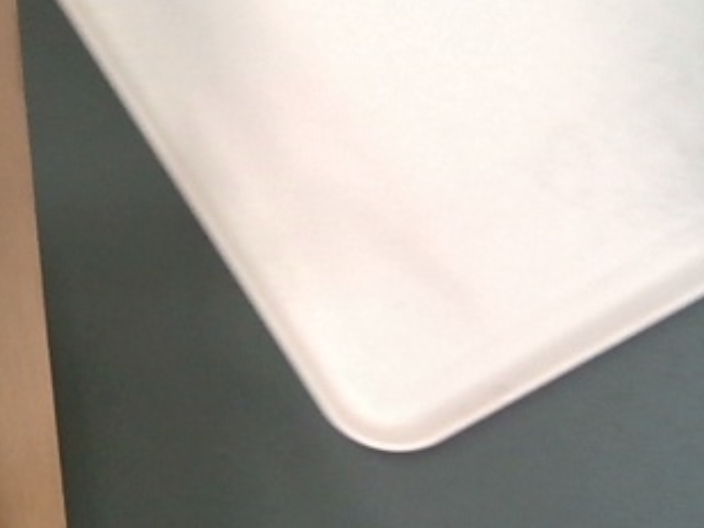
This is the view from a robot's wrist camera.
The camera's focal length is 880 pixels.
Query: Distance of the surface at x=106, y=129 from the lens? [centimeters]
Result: The distance between the lens and the surface at x=106, y=129 is 38.5 centimeters.
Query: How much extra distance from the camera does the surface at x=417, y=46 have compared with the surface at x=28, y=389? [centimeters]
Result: The depth offset of the surface at x=417, y=46 relative to the surface at x=28, y=389 is 16.9 centimeters.
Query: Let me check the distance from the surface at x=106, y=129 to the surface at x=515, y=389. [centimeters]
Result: The distance of the surface at x=106, y=129 from the surface at x=515, y=389 is about 21.1 centimeters.
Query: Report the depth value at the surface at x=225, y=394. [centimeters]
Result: The z-distance from the camera to the surface at x=225, y=394 is 39.4 centimeters.
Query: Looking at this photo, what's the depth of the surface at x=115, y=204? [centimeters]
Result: The scene depth at the surface at x=115, y=204 is 38.9 centimeters.
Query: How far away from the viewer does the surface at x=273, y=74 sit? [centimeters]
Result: The camera is separated from the surface at x=273, y=74 by 37.3 centimeters.
